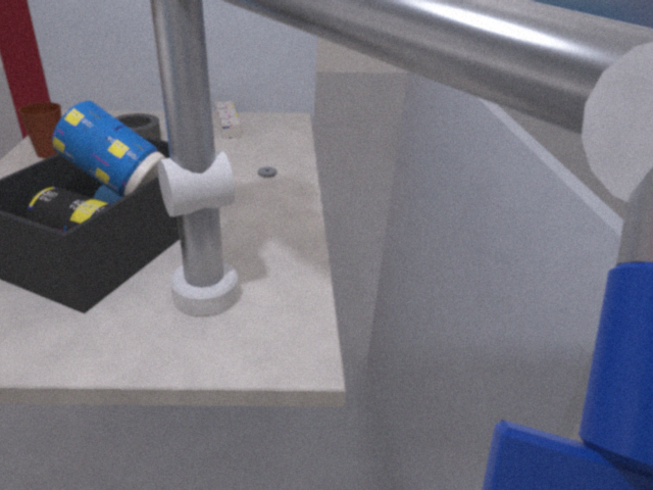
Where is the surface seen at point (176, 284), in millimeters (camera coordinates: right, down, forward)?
(-198, 52, 666)

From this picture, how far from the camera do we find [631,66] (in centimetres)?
22.3

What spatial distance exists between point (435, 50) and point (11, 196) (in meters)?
0.678

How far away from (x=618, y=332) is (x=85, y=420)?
5.583 ft

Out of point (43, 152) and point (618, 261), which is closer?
point (618, 261)

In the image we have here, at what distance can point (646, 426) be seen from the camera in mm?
199

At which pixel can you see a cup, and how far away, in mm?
[41,126], 1007 mm

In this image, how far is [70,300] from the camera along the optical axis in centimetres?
65.5

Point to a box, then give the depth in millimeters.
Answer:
[228,119], 1198 millimeters

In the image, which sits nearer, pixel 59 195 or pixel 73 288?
pixel 73 288

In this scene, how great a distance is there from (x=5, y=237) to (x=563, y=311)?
693 millimetres

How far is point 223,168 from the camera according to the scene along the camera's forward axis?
0.594m

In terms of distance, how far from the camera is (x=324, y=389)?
58.3 cm

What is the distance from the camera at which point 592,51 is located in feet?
0.791

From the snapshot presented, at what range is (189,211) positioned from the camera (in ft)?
1.964

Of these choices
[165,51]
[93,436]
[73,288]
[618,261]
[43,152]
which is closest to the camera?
[618,261]

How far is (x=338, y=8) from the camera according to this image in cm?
33.2

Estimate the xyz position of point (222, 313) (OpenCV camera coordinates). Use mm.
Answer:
(-137, 91, 676)

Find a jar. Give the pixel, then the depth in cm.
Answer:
[105, 148], 69.0 cm
